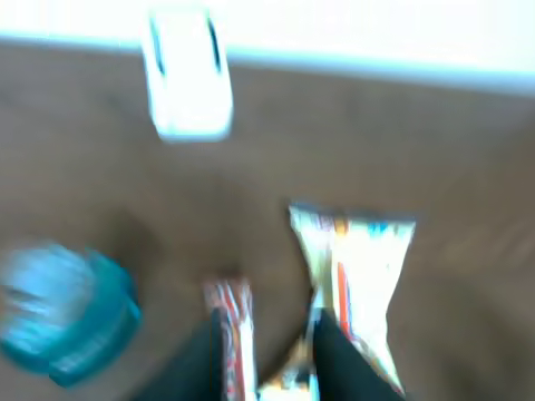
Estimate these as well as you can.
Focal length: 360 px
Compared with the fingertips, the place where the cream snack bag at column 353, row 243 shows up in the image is higher.
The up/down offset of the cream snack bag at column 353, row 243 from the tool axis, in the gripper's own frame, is 4 inches down.
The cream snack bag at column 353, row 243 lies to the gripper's right.
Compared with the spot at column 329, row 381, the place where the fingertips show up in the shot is higher.
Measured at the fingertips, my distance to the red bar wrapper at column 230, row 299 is 10 inches.
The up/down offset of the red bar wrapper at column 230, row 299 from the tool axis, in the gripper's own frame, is 7 inches down.
